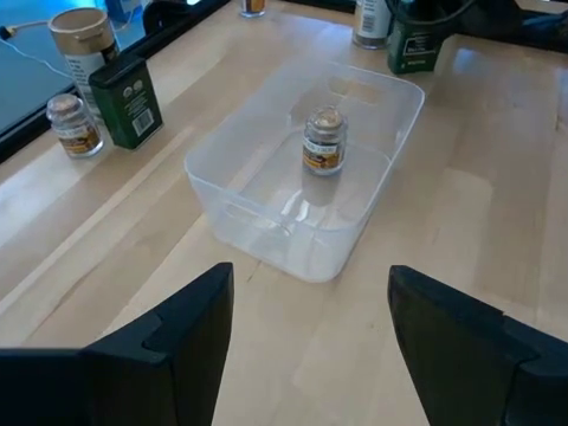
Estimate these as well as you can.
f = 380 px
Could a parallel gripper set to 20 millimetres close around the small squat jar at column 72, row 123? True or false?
False

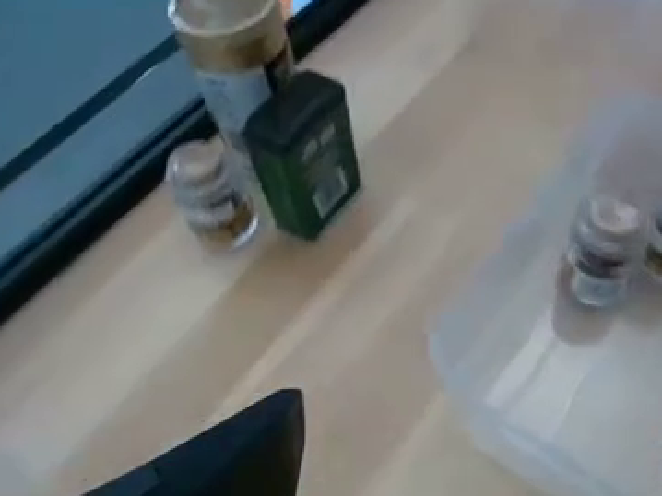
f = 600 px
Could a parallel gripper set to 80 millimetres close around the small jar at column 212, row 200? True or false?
True

